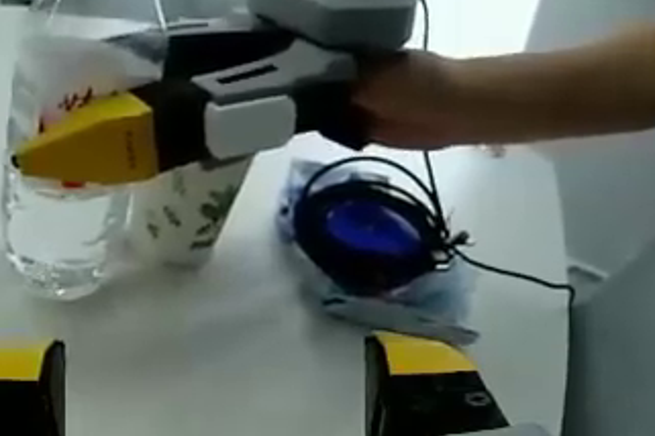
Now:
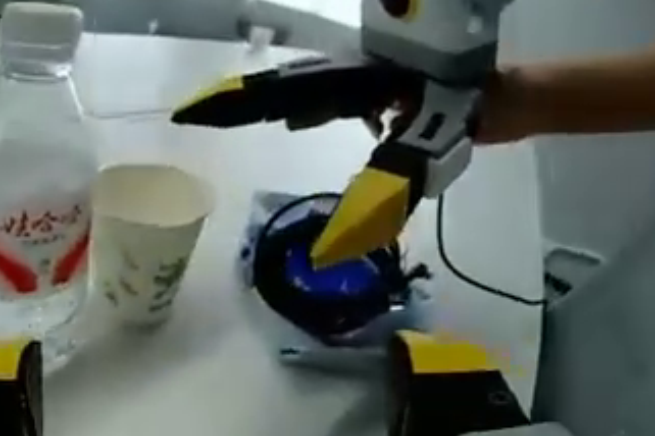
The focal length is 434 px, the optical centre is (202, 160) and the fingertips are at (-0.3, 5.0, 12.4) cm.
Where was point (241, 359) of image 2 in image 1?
[281, 307]
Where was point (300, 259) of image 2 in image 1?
[341, 218]
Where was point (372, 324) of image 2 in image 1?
[415, 284]
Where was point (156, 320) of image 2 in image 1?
[194, 261]
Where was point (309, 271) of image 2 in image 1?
[349, 229]
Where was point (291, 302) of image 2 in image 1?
[332, 256]
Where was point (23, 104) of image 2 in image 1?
out of view
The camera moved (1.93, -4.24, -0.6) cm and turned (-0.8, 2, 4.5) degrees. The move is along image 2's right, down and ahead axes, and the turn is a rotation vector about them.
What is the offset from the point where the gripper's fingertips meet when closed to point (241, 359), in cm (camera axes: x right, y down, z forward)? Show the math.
Same point in image 1: (281, 307)
Lens distortion: too large to triangulate
Depth by eye: about 23.9 cm
Right of the camera: about 2.3 cm
Down from the camera: about 11.9 cm
From the fingertips = (right, down, depth) - fingertips = (2.3, 11.9, 23.9) - (-0.3, 5.0, 12.4) = (2.6, 6.9, 11.5) cm
Between the fingers? no
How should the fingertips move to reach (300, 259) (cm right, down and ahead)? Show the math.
Same point in image 1: (341, 218)
Lens distortion: small
Without the rotation = (341, 218) rotated by (0.8, -2, -4.5) degrees = (328, 201)
Parallax in y = 201 - 259 = -58 px
Pixels from centre = 201 - 160 = 41 px
Depth = (focal length * move down - pixels from centre * move ahead) / parallax = (434 * (-4.24) - 41 * (-0.6)) / (-58) = (-1840.16 - (-24.6)) / (-58) = -1815.56 / (-58) = 31.3 cm
Right of the camera: about 7.4 cm
Down from the camera: about 7.4 cm
From the fingertips = (right, down, depth) - fingertips = (7.4, 7.4, 31.3) - (-0.3, 5.0, 12.4) = (7.7, 2.4, 18.9) cm
Between the fingers? no
